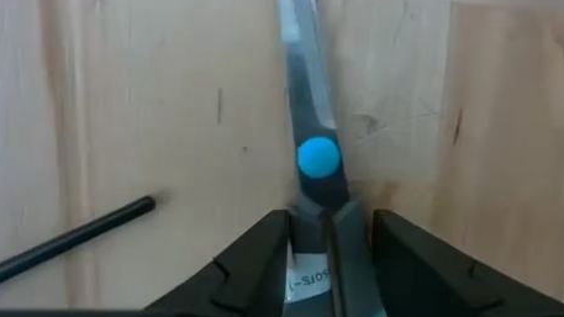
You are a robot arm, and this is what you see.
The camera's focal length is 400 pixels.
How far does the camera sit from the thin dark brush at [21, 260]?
10.8 cm
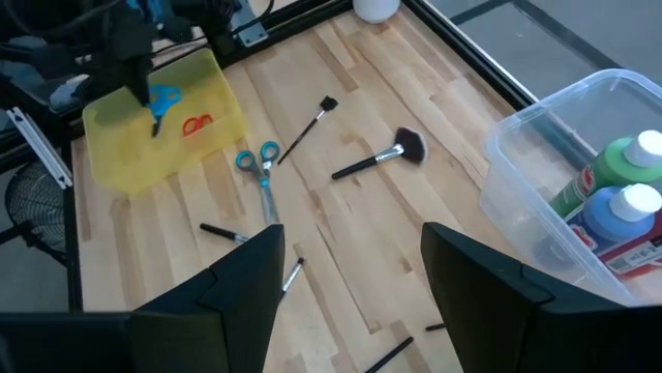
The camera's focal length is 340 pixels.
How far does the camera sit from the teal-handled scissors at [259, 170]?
55.1 cm
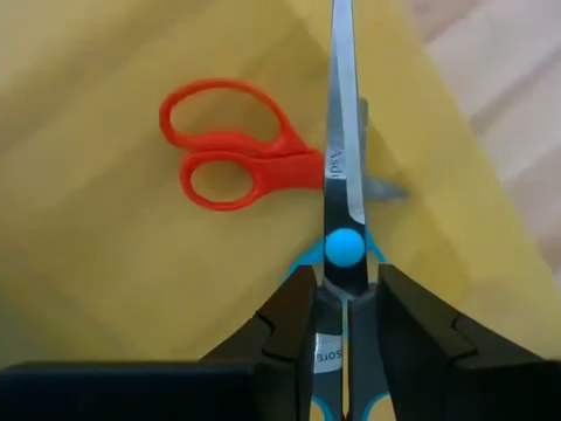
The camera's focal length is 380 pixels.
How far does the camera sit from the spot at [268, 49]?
16.8 cm
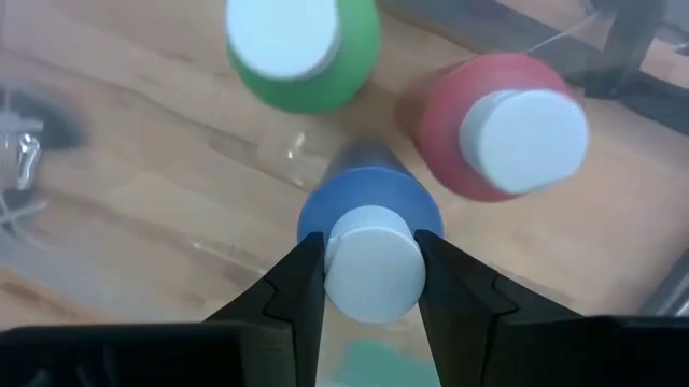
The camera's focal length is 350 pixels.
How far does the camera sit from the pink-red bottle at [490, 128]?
8.9 cm
